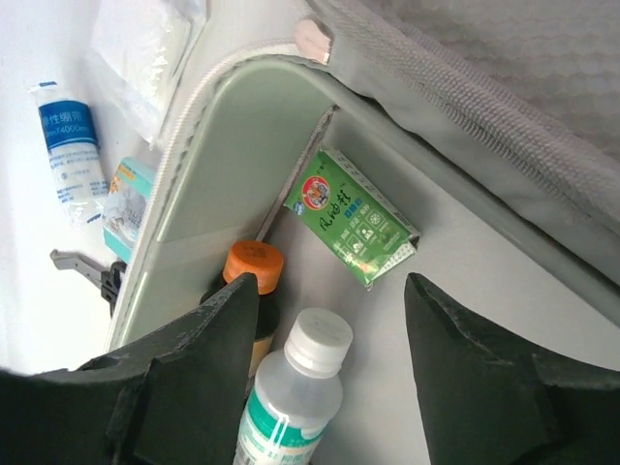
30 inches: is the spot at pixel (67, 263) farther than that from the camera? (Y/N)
N

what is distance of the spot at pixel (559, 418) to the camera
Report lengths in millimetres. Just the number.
48

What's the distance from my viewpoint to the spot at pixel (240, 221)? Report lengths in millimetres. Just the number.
212

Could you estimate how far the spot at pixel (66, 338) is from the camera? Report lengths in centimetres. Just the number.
45.4

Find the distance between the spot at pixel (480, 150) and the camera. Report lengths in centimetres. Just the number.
8.9

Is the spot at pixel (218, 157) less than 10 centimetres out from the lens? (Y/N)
N

